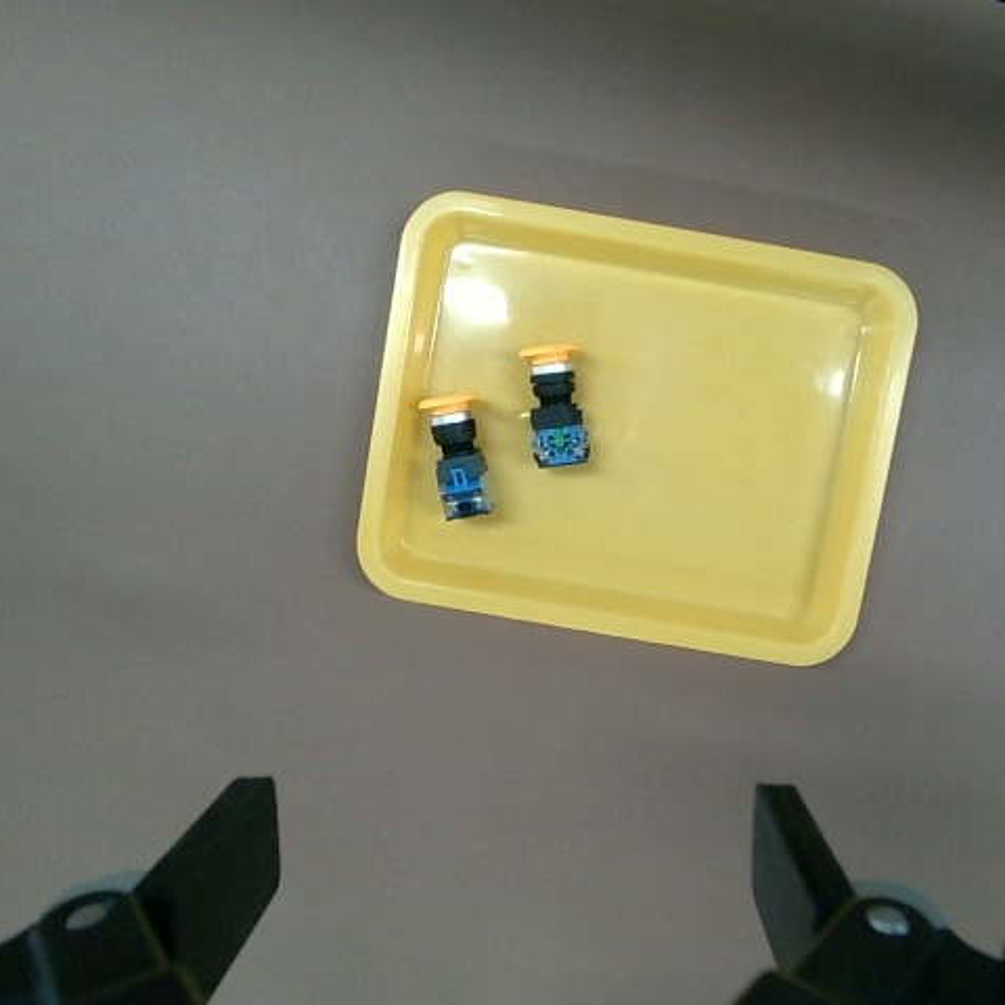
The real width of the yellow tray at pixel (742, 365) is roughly 336mm.
